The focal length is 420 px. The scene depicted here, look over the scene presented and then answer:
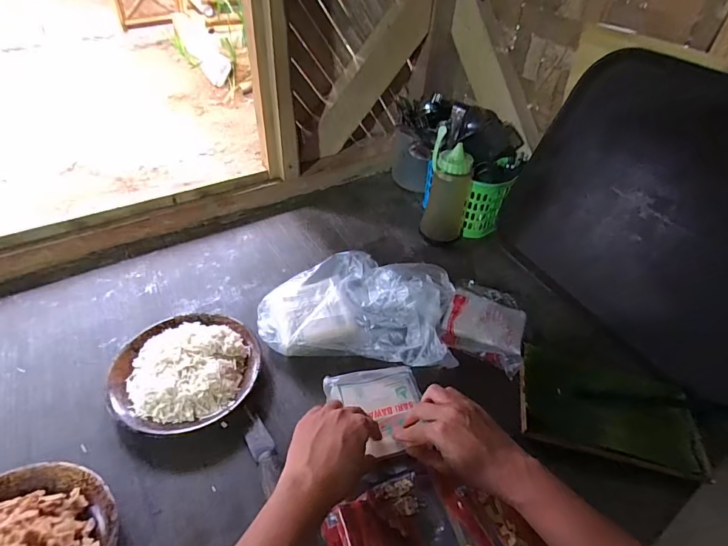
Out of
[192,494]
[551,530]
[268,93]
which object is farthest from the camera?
[268,93]

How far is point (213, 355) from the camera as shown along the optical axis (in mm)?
559

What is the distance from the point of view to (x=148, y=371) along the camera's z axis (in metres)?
0.550

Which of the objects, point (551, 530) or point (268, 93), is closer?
point (551, 530)

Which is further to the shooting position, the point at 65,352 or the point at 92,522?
the point at 65,352

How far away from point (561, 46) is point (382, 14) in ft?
1.177

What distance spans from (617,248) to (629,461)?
12.64 inches

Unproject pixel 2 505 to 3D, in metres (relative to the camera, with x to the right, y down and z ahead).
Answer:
(-0.366, 0.235, 0.429)

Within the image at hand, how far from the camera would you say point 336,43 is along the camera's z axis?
86.5 cm

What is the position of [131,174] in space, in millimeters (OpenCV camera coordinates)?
(-1365, -575, 2490)

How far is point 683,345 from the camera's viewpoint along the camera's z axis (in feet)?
2.071

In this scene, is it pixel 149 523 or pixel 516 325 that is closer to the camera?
pixel 149 523

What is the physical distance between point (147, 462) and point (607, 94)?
2.631 feet

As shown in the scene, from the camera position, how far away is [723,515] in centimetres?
63.5

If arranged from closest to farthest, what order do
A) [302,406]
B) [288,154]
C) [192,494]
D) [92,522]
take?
[92,522], [192,494], [302,406], [288,154]

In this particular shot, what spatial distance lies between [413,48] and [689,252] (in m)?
0.663

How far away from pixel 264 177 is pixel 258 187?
0.026 meters

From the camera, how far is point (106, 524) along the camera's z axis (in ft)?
1.414

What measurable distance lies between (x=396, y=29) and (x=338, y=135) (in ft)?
0.786

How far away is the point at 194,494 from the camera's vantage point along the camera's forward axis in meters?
0.475

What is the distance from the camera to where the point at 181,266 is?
73.4 cm

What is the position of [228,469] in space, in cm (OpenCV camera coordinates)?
(-15.9, 23.1, 49.9)

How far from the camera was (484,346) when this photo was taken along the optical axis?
58.6 centimetres
